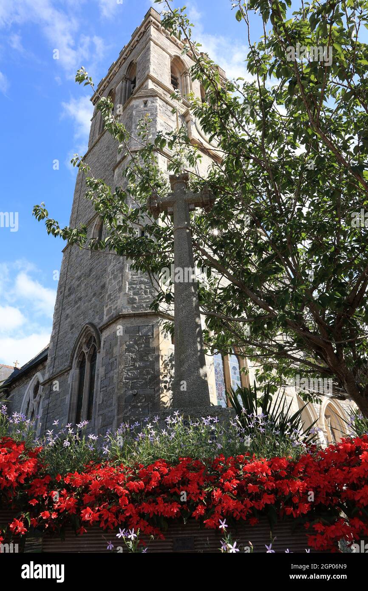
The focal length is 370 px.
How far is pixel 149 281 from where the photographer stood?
10062 millimetres

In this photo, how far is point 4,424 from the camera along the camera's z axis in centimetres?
507

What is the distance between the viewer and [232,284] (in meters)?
6.77

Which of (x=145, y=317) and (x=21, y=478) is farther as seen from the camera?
(x=145, y=317)

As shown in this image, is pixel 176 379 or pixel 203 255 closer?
pixel 176 379

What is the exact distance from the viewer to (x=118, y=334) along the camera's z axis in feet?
30.1

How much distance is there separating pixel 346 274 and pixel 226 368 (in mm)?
5276

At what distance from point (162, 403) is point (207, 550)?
227 inches

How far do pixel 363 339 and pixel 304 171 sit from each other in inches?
129

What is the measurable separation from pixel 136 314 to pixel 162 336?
36.1 inches

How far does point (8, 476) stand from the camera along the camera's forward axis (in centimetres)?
269

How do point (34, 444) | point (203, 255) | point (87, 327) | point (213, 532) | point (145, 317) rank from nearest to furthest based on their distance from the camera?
point (213, 532) < point (34, 444) < point (203, 255) < point (145, 317) < point (87, 327)

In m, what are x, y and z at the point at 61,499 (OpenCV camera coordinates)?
(-0.90, 1.50, 2.71)

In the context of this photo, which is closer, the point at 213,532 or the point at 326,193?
the point at 213,532

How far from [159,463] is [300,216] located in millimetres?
4511

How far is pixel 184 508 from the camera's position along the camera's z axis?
2.54 meters

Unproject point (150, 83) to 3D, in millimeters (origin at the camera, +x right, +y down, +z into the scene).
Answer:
(-1345, -8415, 14680)

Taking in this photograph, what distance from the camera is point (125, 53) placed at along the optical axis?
63.8 ft

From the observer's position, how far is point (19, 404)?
64.5ft

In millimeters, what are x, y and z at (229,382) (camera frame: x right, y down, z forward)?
(1276, 2438, 10398)

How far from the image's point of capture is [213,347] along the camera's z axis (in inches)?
279

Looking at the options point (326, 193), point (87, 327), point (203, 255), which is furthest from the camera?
point (87, 327)

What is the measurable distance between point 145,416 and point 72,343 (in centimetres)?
518
